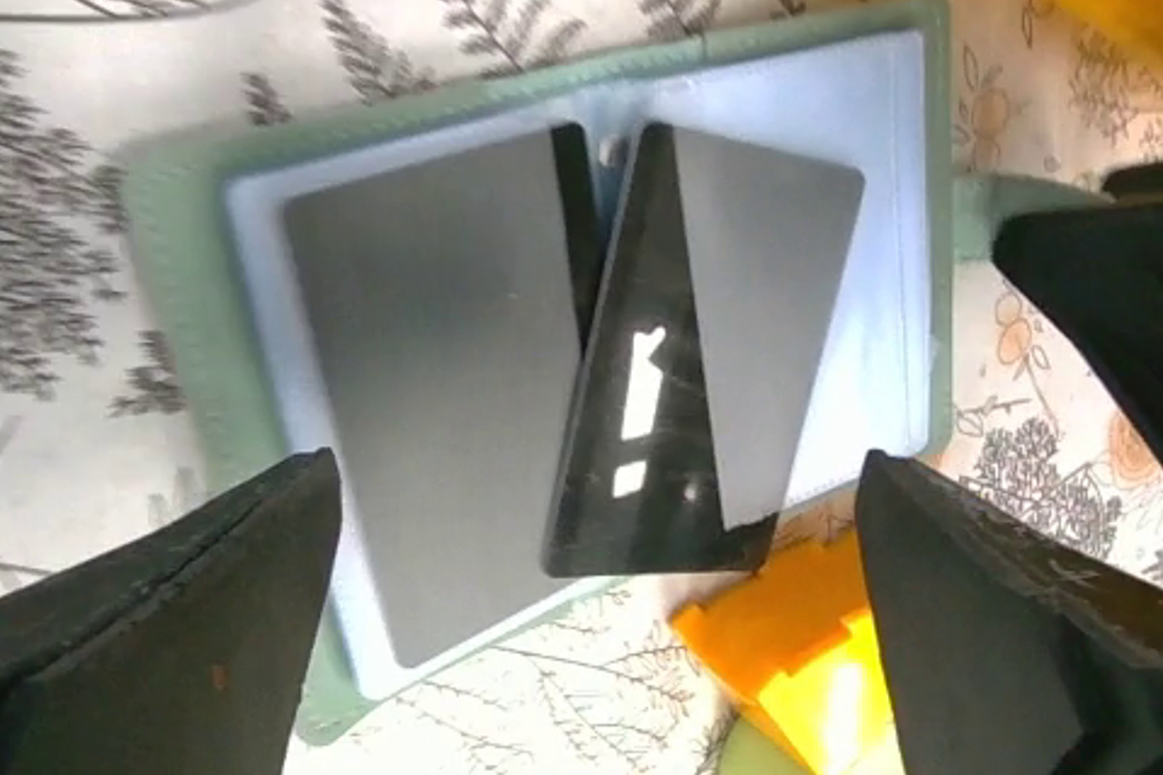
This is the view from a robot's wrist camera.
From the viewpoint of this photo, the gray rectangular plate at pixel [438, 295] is 0.174m away.
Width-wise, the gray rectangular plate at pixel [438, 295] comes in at 0.042m.
